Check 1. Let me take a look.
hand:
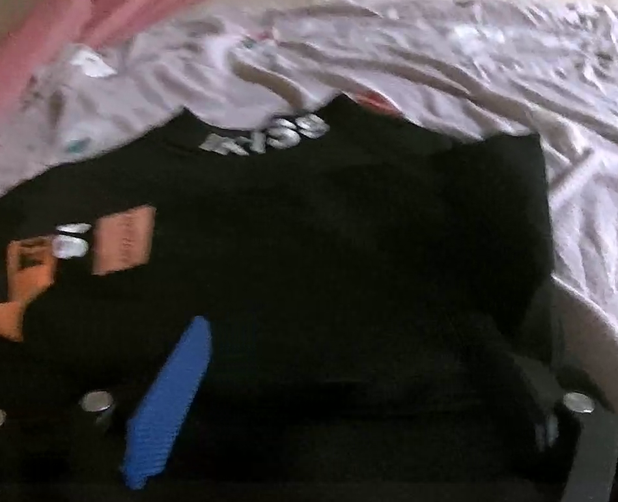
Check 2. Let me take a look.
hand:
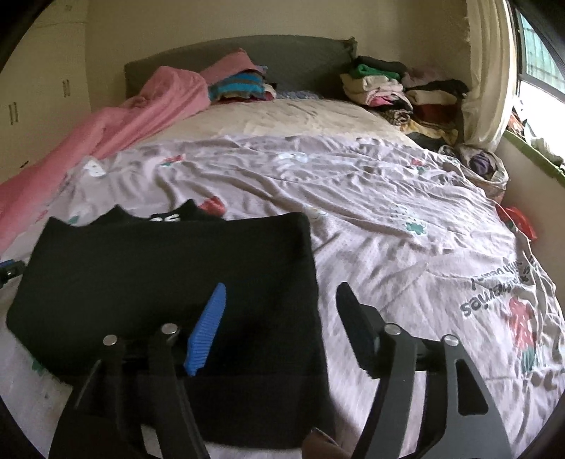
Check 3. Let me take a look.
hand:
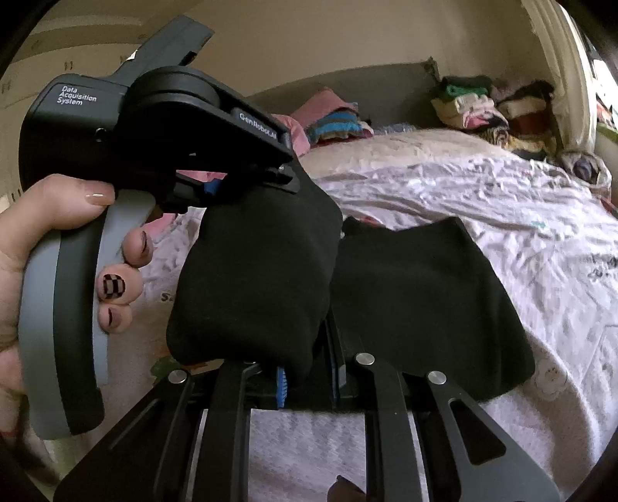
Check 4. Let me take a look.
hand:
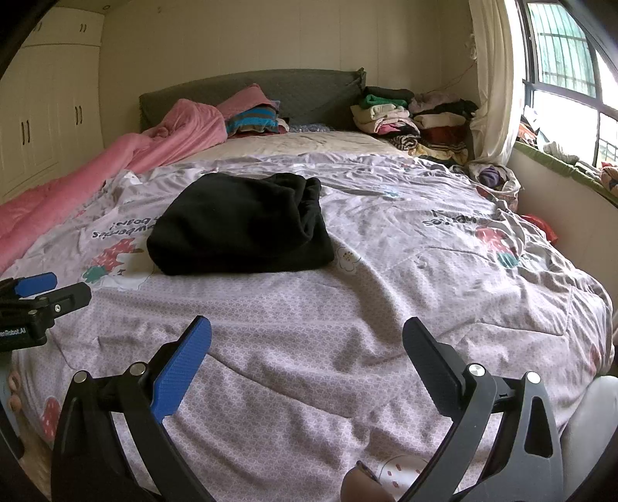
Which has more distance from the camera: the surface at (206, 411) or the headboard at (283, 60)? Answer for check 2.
The headboard at (283, 60).
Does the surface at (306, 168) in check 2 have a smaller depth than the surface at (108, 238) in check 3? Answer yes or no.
No.
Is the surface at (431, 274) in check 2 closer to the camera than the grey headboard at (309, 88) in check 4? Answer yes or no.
Yes.
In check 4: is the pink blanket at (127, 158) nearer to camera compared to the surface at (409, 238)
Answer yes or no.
No.
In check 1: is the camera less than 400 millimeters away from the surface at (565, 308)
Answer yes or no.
Yes.
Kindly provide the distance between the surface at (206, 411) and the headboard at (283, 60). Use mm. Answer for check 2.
Roughly 1997 millimeters.
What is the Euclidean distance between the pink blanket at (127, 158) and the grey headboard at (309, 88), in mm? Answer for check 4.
Roughly 1635 millimeters.
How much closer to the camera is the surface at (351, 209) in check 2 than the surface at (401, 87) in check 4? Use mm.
1570 millimeters.
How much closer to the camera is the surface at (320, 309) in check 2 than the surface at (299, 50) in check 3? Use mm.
1405 millimeters.
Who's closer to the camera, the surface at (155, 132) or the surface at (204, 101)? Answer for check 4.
The surface at (155, 132).
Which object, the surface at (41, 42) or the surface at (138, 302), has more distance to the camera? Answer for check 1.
The surface at (41, 42).
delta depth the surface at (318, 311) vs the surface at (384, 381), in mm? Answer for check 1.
Roughly 28 millimeters.
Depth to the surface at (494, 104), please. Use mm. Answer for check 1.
Roughly 285 millimeters.
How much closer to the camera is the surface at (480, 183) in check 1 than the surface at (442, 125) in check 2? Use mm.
943 millimeters.
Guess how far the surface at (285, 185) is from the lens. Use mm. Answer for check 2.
Roughly 336 millimeters.
